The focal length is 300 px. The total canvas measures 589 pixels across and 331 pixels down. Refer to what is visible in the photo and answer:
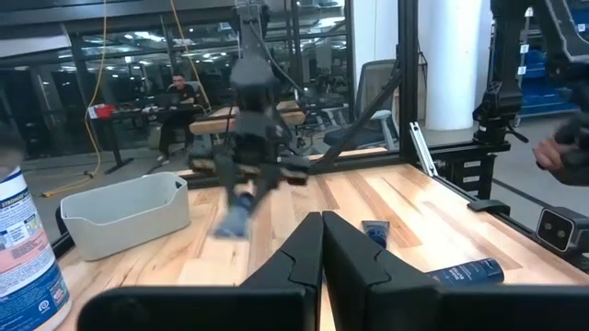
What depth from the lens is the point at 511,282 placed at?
0.342 meters

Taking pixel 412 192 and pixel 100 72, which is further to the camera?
pixel 100 72

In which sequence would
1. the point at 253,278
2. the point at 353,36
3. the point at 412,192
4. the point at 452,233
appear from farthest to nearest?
1. the point at 353,36
2. the point at 412,192
3. the point at 452,233
4. the point at 253,278

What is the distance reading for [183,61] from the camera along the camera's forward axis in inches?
162.42

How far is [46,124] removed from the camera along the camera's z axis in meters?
4.206

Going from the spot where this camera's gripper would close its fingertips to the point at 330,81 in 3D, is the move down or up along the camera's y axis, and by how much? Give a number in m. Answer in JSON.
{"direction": "up", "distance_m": 0.825}

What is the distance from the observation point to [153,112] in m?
3.856

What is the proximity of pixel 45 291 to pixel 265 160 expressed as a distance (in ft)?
0.981

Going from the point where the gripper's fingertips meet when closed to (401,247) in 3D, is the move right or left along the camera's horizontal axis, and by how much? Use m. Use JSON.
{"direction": "right", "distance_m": 0.142}

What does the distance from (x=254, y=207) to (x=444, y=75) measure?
13.489 feet

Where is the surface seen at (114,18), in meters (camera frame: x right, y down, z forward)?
(-2.482, -2.047, 4.025)

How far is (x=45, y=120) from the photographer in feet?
13.756

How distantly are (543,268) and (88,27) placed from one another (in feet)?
17.572

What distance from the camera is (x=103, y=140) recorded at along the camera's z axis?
13.557 ft

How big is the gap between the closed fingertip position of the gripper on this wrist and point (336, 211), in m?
0.462

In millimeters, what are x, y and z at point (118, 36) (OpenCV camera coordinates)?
(-2436, -1811, 4035)

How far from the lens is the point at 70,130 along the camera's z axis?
13.901ft

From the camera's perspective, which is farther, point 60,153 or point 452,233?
point 60,153

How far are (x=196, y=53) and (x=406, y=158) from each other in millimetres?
4046

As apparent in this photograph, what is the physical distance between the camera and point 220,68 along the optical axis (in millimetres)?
4137

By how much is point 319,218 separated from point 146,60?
4.711 metres

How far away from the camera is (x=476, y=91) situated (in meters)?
3.818

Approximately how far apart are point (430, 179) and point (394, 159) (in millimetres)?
139

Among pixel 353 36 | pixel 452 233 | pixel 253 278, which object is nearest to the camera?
pixel 253 278

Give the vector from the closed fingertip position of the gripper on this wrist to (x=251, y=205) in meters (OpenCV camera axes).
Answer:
(-0.071, 0.031, 0.299)

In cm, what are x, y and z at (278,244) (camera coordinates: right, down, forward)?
(-2.9, 12.0, 47.4)
